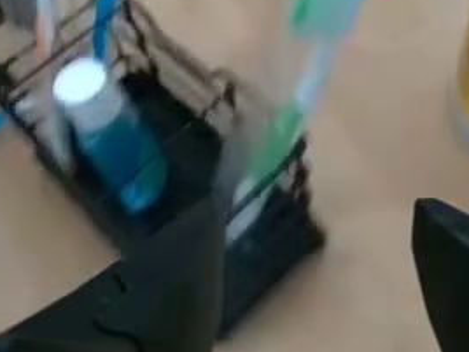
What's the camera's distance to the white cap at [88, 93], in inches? 8.9 inches.
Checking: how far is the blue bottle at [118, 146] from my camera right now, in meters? 0.252 meters.
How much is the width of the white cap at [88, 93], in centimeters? 2.1 centimeters.
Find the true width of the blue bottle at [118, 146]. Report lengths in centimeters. 2.7 centimeters.
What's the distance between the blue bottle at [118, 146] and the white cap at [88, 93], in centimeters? 3.4 centimeters.
